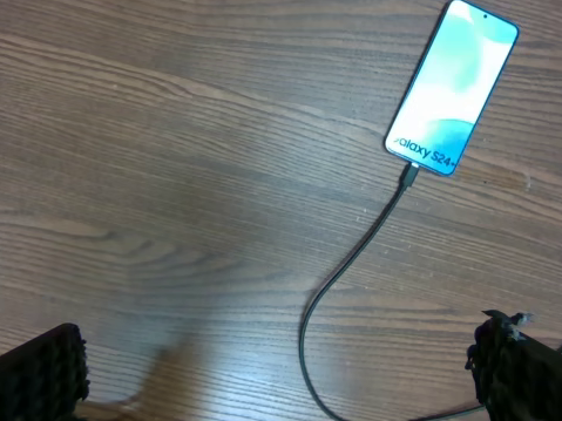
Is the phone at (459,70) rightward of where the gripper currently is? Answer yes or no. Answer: yes
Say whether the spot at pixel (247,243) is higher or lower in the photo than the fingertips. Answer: higher
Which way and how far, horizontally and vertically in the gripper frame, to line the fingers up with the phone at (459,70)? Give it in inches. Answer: 7.2 to the right, then 1.3 up
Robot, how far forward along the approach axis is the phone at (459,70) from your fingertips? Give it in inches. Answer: 12.4
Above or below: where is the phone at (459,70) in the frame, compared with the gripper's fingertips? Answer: above
